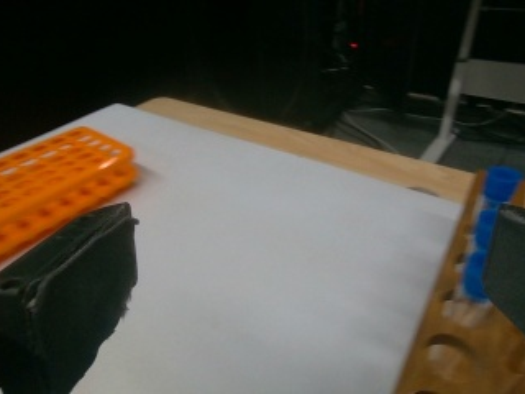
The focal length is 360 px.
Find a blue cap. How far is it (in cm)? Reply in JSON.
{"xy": [502, 178], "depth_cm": 19.0}
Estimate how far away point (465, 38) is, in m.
1.40
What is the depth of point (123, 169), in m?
0.41
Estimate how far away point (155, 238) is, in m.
0.35
